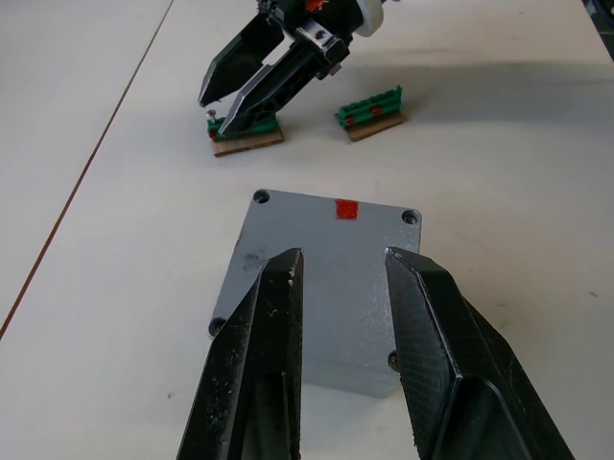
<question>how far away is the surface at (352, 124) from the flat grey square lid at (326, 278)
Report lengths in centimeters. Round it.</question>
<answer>15 centimeters.</answer>
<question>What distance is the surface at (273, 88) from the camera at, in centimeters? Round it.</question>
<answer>24 centimeters.</answer>
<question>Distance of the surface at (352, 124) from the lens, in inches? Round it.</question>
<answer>10 inches.</answer>
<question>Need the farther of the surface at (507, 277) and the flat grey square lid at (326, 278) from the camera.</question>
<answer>The surface at (507, 277).</answer>
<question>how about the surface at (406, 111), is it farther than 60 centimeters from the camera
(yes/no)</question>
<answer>No.</answer>
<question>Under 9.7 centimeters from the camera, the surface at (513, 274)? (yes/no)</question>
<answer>No.</answer>
